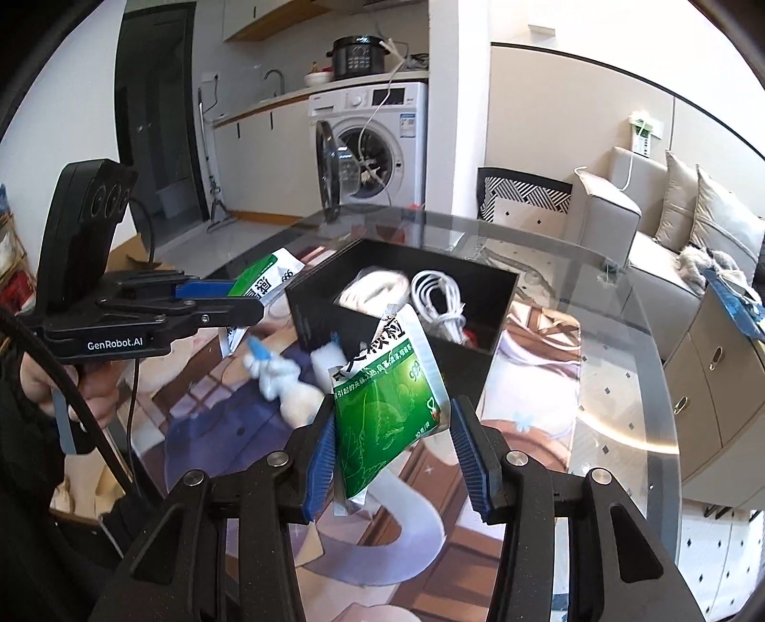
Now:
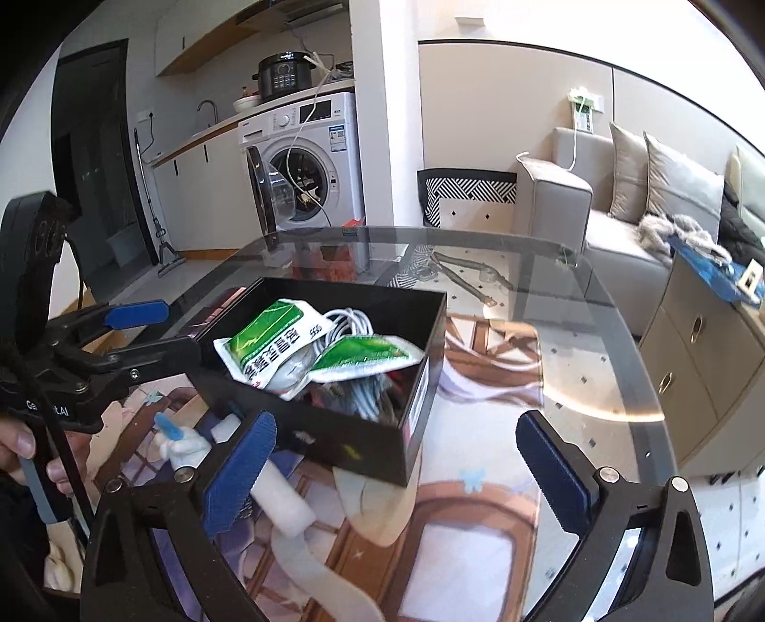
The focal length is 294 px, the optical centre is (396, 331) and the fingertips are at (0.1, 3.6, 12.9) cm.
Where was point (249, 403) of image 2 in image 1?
[348, 335]
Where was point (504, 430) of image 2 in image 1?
[550, 390]
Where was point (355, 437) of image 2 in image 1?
[443, 360]
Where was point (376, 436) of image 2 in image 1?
[464, 358]
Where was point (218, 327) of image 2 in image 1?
[326, 269]
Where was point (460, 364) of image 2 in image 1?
[516, 336]
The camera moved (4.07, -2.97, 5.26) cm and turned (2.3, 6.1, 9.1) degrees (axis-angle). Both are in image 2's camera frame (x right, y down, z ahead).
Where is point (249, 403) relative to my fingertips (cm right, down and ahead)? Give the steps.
Same point in image 1: (348, 335)
Lens distortion: too large to triangulate
Depth by eye ~ 16.3 cm
Right of the camera ~ -9.1 cm
Down from the camera ~ 4.4 cm
From the fingertips = (right, down, depth) - fingertips = (-9.1, 4.4, 16.3) - (0.1, 3.6, 12.9) = (-9.2, 0.8, 3.4) cm
Would closing now pinch that exact spot? no
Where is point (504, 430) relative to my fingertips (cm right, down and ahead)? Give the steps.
Same point in image 1: (550, 390)
Lens distortion: too large to triangulate
Depth by eye ~ 19.8 cm
Right of the camera ~ 8.0 cm
Down from the camera ~ 7.3 cm
From the fingertips = (right, down, depth) - fingertips = (8.0, 7.3, 19.8) - (0.1, 3.6, 12.9) = (7.9, 3.7, 6.9) cm
Would closing now pinch that exact spot? no
